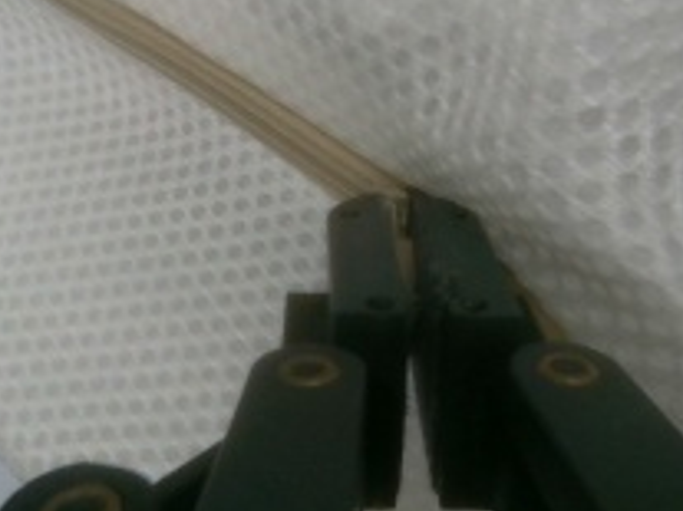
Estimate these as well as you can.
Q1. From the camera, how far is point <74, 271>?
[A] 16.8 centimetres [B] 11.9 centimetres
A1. B

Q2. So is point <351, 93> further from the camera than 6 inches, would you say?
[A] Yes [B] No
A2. B

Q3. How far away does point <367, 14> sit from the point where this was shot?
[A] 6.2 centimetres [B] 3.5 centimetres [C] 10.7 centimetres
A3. C

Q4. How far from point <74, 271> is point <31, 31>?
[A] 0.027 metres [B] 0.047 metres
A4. B

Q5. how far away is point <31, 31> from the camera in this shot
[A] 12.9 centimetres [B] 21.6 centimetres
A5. A

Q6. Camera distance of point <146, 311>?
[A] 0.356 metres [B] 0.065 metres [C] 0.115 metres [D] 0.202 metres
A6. C

